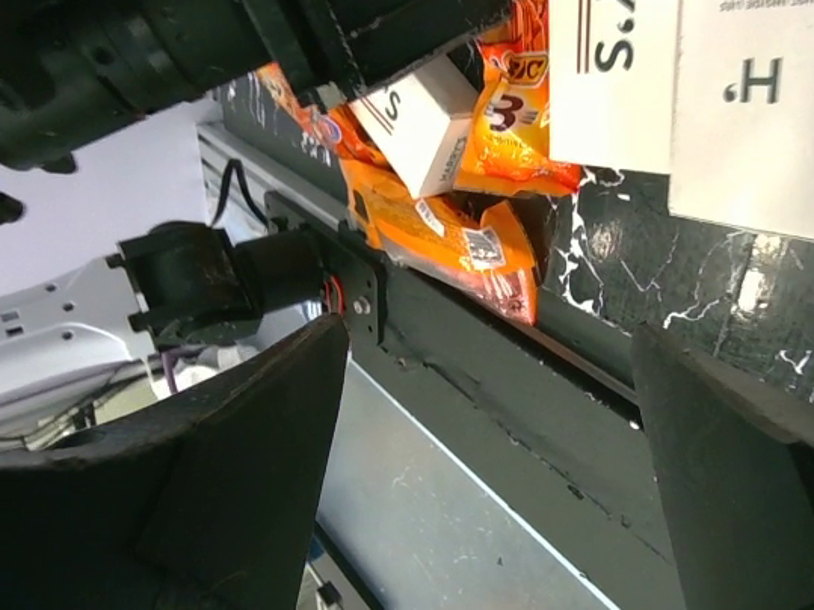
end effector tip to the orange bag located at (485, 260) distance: 15.5cm
